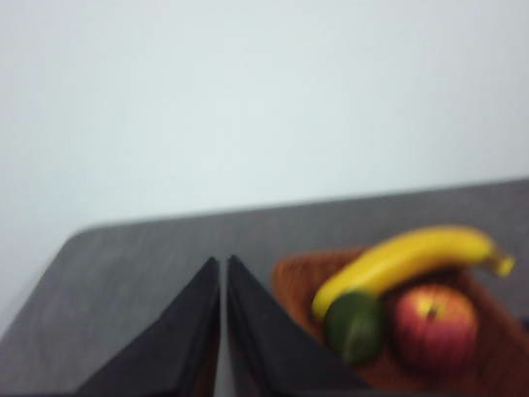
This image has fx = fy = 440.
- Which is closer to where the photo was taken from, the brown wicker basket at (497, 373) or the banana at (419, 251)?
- The brown wicker basket.
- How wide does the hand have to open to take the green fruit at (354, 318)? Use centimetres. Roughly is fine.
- About 5 cm.
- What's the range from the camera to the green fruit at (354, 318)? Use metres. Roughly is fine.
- About 0.40 m.
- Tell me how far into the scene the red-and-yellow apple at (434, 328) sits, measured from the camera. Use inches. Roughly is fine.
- About 14 in.
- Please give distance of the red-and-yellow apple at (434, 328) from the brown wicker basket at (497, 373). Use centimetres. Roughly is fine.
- About 7 cm.
